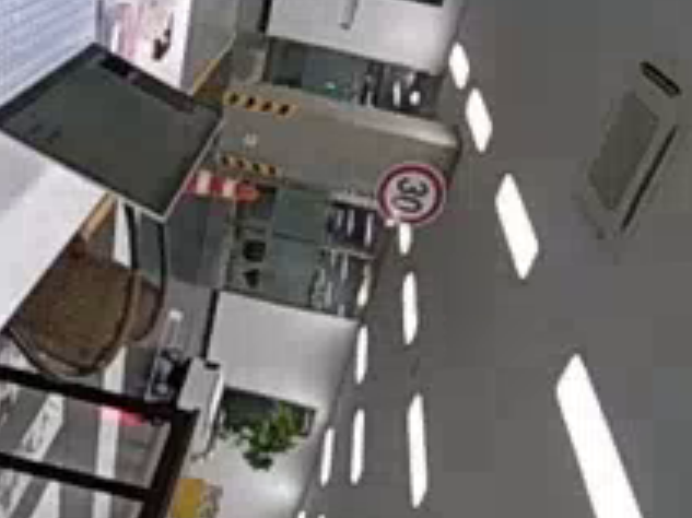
[request] How far from the surface at 293,470 is the surface at 473,165? Roughly is fine. Spell it out.
[reply] twenty-one feet
[request] Estimate the camera's range to the surface at 546,40. Roughly is fine. Spell it out.
[reply] nineteen feet
[request] distance between the surface at 605,132 and the surface at 513,463? Roughly is fine. Spell it out.
[reply] seven feet
[request] Depth reading at the surface at 513,463? Roughly is fine. Spell it out.
[reply] fifteen feet
[request] Tell me the distance from the camera to the surface at 473,165. Roughly is fine. Spell it out.
[reply] twenty-four feet
